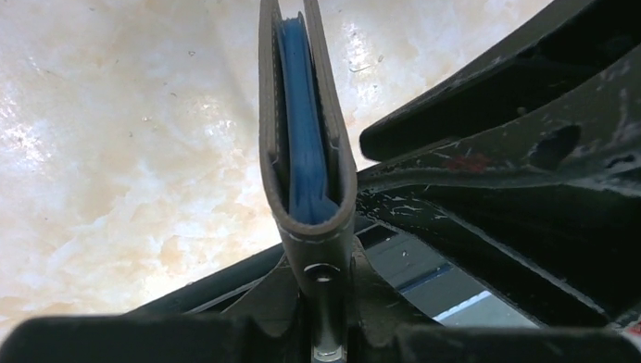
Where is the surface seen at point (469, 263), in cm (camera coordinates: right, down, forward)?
(4.3, 2.4, 11.5)

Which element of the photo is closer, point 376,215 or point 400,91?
point 376,215

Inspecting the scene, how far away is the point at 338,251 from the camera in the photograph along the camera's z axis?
7.2 cm

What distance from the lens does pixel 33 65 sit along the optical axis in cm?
18.1

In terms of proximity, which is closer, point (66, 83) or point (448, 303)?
point (66, 83)

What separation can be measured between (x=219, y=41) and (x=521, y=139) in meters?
0.17

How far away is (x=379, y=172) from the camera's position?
11.0 centimetres

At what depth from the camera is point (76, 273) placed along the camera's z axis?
23.9cm

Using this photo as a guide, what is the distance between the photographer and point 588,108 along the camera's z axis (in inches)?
2.38

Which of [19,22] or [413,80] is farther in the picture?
[413,80]

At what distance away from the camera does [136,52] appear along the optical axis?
0.19 m

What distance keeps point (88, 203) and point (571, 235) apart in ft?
0.74

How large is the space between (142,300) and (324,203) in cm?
23.7

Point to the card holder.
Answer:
(308, 138)

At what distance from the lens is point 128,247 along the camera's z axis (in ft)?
0.79

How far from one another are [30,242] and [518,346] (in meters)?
0.26

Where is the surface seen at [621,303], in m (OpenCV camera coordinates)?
(0.062, 0.025, 0.080)

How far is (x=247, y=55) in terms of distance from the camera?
0.21 metres
